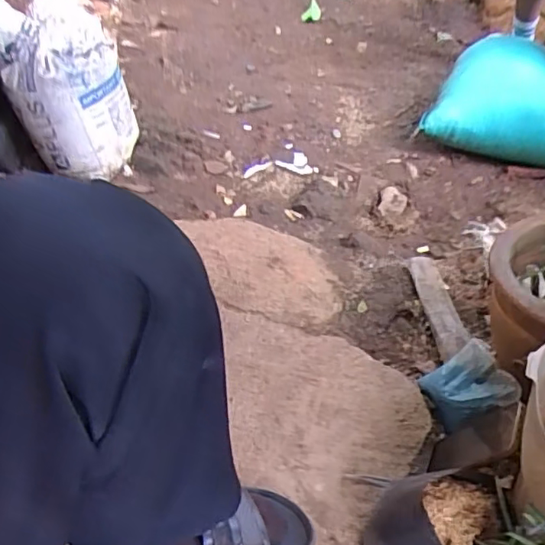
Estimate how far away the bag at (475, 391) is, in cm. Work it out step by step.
Edge pixels: (437, 421), (510, 374)
True size ≈ 13.6 cm
Size in pixels = √((510 − 437)² + (421 − 374)²) = 87 px
Focal length ≈ 560 px
Distance from the camera = focal length × true size ÷ size in pixels = 560 × 13.6 ÷ 87 = 87.5 cm
